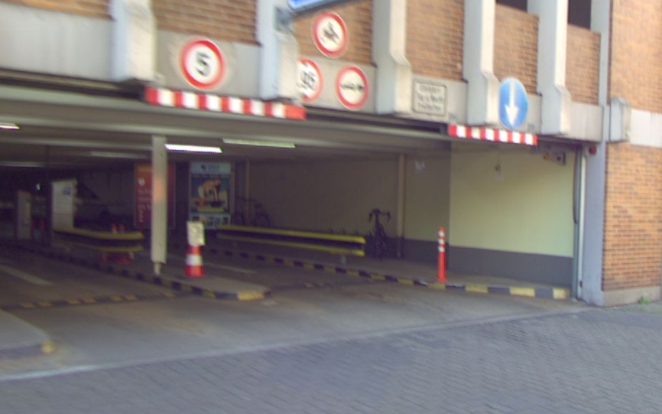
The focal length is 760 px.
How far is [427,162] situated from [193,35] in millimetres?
8908

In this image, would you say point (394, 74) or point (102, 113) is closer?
point (394, 74)

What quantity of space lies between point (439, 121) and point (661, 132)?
4096 mm

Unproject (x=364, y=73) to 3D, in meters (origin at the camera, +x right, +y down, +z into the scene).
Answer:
(0.33, -1.25, 7.42)

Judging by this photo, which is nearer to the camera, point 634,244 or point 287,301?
point 287,301

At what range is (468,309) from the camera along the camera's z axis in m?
8.80

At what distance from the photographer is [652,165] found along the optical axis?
10370mm

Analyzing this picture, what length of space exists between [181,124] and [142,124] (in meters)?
0.62

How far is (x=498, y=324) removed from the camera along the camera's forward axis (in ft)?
26.7

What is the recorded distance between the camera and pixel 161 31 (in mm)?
6260

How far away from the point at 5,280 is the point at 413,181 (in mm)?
7685

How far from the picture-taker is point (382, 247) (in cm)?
1445

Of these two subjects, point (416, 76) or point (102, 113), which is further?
point (102, 113)

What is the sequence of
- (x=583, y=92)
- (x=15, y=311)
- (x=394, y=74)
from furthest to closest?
(x=583, y=92) → (x=15, y=311) → (x=394, y=74)

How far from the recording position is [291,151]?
18.6 m

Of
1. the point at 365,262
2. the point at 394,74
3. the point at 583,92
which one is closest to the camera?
the point at 394,74

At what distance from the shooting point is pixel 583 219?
33.2 feet

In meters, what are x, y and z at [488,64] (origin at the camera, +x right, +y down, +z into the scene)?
(1.73, -1.49, 8.21)

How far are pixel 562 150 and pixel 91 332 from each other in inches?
280

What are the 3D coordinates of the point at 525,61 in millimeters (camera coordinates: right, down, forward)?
(2350, -1678, 9001)

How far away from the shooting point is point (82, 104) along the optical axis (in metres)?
9.81

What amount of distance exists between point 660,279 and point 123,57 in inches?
319

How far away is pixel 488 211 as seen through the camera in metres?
12.2
